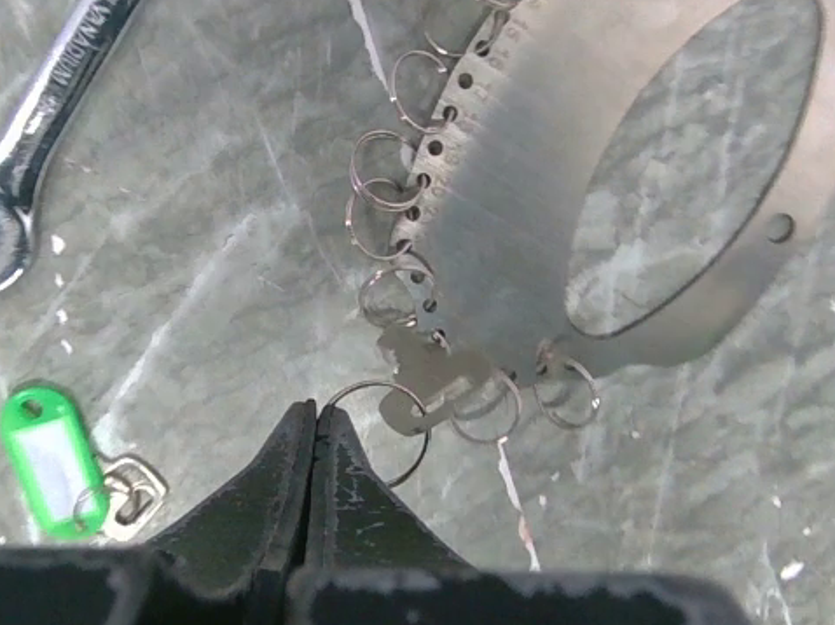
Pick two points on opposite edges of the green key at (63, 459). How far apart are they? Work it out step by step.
Physical span ≈ 2.3 cm
Opposite edges: (20, 476), (92, 448)
Span in the image = √((92 - 20)² + (476 - 448)²) = 77 px
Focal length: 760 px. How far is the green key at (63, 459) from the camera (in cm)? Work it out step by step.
Distance from the camera = focal length × physical span / span in the image = 760 × 2.3 / 77 = 22.7 cm
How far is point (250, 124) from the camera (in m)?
0.207
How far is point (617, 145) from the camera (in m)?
0.217
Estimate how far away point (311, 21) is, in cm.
20.1
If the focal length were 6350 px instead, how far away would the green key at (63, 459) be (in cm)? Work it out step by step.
Distance from the camera = focal length × physical span / span in the image = 6350 × 2.3 / 77 = 189.7 cm
